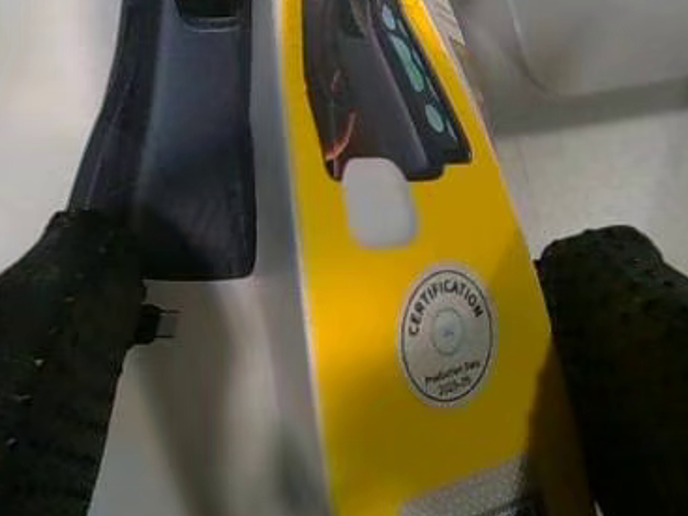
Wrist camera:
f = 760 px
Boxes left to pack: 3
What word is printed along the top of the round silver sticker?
CERTIFICATION
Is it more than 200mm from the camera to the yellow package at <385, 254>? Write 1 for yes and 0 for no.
0
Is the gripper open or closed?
The gripper is open, with its two fingers well apart.
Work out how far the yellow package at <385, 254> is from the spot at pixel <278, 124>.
18mm.
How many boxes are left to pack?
There are 3 boxes left to pack.
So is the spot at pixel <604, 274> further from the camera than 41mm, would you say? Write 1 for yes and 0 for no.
1
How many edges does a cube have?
Twelve edges
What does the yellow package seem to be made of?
Thin cardboard
